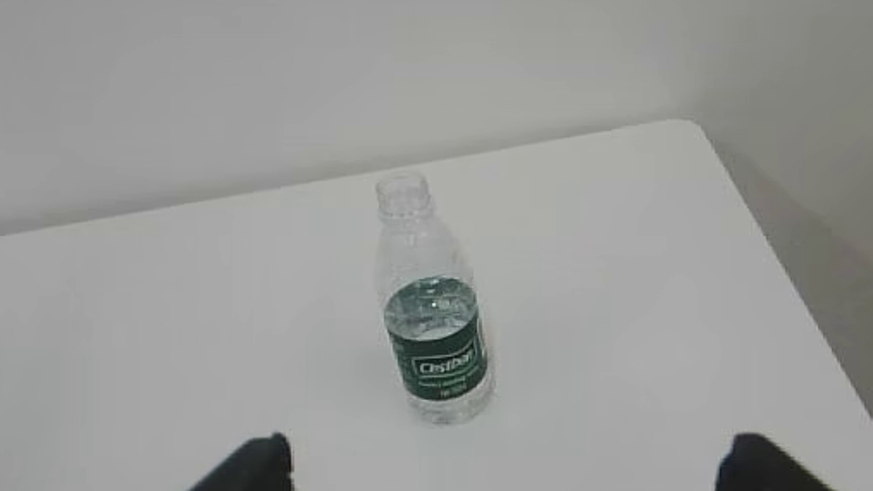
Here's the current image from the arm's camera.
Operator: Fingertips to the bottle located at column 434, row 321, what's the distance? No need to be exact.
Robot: around 372 millimeters
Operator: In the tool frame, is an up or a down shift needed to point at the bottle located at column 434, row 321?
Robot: down
